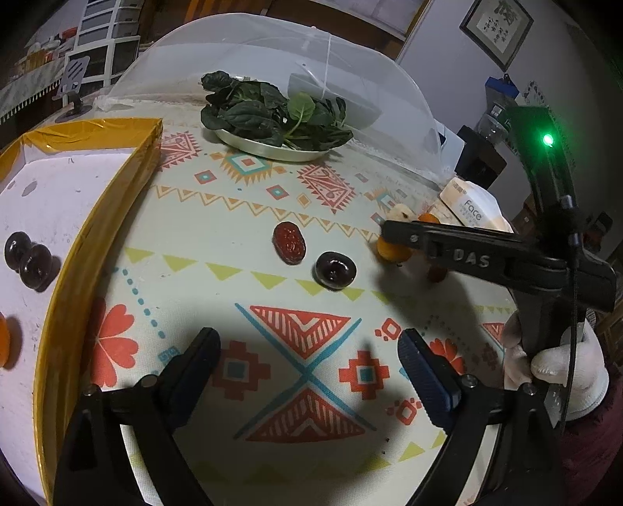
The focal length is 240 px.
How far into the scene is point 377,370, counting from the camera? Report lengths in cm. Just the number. 14.2
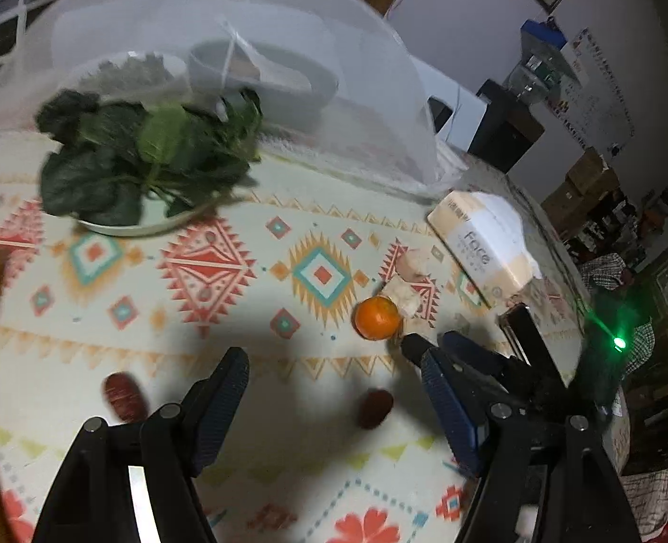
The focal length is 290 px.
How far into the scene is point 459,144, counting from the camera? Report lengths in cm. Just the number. 87.2
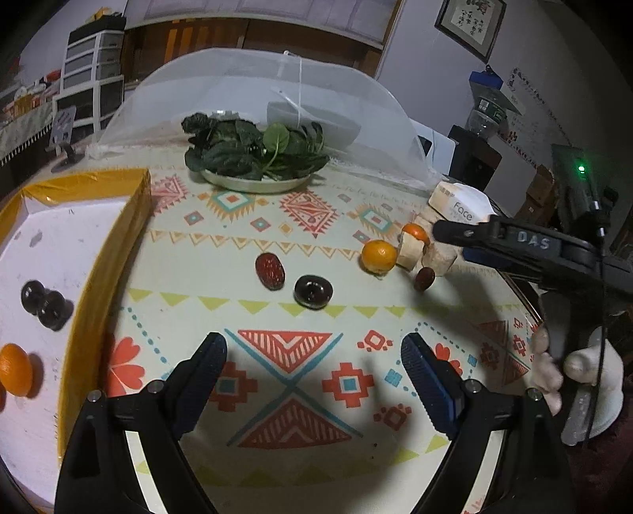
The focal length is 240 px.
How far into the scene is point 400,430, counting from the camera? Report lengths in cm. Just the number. 13.1
